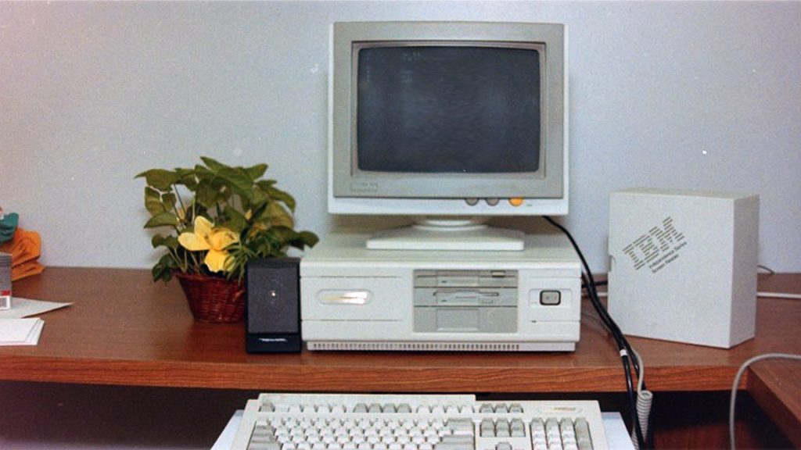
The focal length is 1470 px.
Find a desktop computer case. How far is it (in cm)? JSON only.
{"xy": [430, 323], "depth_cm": 221.7}
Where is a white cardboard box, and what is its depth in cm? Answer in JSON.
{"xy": [684, 265], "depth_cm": 224.3}
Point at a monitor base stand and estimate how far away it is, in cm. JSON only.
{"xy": [448, 236], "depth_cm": 235.8}
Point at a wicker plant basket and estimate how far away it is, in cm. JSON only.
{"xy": [213, 298], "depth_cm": 236.9}
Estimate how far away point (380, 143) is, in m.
2.340
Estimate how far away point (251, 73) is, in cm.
268.6
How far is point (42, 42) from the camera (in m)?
2.716
